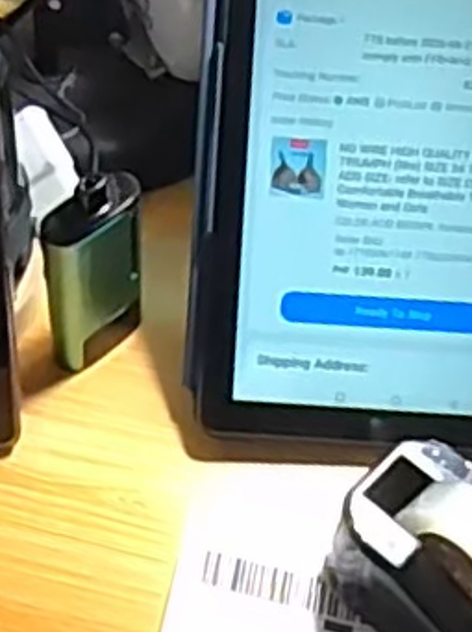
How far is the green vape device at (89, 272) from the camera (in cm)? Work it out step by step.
Edge pixels: (82, 179), (82, 369)
True size ≈ 7.8 cm
Size in the image = 369 - 179 = 190 px
Focal length ≈ 1050 px
Depth = focal length * true size / size in the image = 1050 * 7.8 / 190 = 43.1 cm
